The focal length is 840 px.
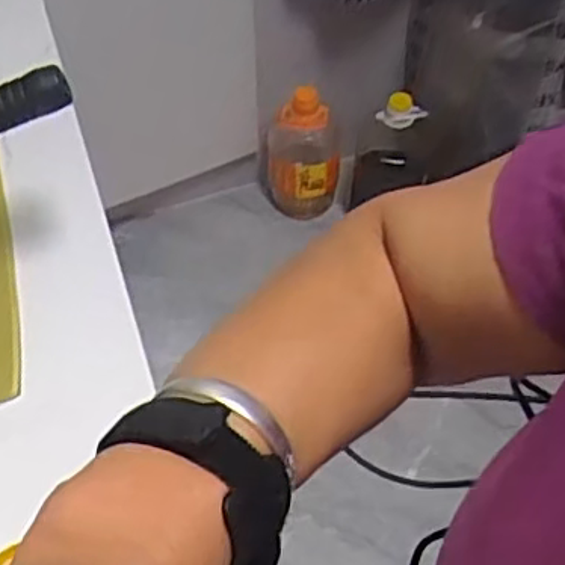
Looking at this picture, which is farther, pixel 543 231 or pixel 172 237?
pixel 172 237

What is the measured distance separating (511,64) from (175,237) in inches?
31.01

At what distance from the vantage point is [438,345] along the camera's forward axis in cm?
36.3

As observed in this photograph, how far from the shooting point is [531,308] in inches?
12.50

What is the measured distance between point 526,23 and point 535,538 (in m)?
1.082

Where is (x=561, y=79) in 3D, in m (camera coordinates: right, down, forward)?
(0.413, -0.301, 1.259)

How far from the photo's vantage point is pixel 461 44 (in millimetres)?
1416

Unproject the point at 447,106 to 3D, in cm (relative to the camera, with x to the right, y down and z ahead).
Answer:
(29.3, -31.2, 149.8)

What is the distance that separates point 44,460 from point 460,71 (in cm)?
101.1

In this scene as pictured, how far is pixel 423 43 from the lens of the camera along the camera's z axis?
1507 mm

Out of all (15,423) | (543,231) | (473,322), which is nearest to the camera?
(543,231)

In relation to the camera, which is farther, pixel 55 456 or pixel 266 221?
pixel 266 221

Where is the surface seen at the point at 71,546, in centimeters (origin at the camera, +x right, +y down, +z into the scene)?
(-6.3, 7.9, 25.2)

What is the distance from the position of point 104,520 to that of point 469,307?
161 millimetres

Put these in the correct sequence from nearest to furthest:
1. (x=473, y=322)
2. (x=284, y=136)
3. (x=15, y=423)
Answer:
(x=473, y=322)
(x=15, y=423)
(x=284, y=136)

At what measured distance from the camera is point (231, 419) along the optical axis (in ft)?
0.974

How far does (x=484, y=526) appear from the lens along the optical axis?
0.316 meters

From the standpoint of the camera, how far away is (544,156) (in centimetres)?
32.2

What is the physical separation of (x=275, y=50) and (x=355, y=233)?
3.965 feet

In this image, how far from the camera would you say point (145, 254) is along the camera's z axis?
176.8cm

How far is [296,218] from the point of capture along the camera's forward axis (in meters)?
1.810

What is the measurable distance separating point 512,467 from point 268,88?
53.09 inches
